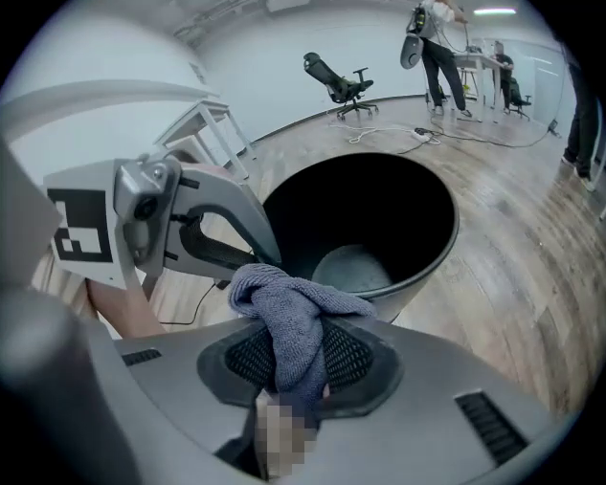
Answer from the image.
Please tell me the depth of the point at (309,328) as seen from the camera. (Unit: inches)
The camera is 3.2 inches from the point at (309,328).
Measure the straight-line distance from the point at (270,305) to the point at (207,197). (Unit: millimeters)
Somewhere around 89 millimeters.
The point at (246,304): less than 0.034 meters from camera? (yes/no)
No.
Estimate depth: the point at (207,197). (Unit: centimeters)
I'd estimate 9.4 centimeters.
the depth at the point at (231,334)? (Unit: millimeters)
I'd estimate 64 millimeters.
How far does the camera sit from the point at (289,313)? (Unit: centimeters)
The depth is 7.7 centimeters.
